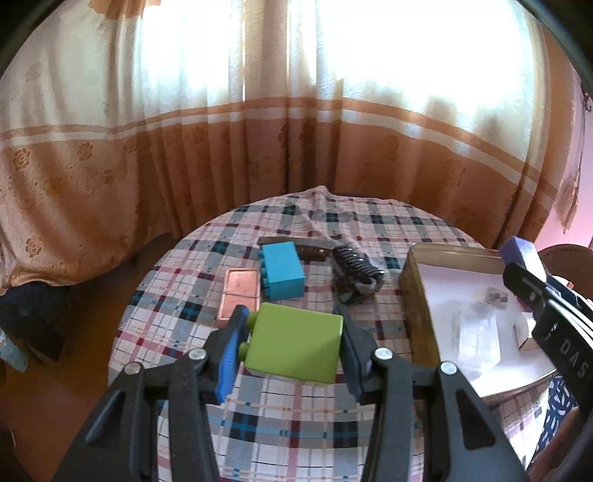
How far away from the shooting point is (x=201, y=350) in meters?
0.076

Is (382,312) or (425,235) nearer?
(382,312)

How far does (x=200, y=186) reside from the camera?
879mm

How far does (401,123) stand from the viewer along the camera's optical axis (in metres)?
0.435

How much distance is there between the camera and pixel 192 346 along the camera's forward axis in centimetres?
19.5

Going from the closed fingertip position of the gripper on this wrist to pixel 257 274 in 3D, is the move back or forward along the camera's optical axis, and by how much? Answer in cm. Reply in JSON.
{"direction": "forward", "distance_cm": 12.5}

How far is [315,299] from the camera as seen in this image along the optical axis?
25.0 cm

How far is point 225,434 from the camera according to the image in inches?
5.25

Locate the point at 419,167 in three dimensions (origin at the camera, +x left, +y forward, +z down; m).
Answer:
(-0.331, 0.480, -0.222)

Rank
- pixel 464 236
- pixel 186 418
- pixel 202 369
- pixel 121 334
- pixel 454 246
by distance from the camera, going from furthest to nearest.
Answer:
pixel 464 236
pixel 454 246
pixel 121 334
pixel 202 369
pixel 186 418

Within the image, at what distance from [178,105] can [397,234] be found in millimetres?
921

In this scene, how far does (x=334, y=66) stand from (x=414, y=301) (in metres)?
0.571

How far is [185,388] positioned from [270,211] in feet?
1.108

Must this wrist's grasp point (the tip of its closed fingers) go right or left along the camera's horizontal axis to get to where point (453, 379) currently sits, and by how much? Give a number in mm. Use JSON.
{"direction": "right", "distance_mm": 58}

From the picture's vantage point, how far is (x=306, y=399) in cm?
16.5

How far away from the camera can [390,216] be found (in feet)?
1.231

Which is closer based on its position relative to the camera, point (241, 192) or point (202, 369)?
point (202, 369)

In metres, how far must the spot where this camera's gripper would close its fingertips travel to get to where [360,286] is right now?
0.114

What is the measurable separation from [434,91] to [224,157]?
2.325 feet

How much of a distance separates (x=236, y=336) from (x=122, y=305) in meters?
1.209

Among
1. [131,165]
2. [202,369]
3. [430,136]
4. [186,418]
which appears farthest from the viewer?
[131,165]

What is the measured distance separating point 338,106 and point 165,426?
0.683 meters

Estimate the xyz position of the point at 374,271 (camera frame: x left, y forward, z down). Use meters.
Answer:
(-0.085, 0.217, 0.017)

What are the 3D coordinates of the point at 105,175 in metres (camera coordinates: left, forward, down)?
(0.829, 0.723, -0.351)

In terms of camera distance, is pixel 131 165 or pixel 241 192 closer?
pixel 241 192

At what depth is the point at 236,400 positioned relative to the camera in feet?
0.523

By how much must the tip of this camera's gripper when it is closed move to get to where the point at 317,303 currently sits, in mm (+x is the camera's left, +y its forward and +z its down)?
(-30, 115, 20)
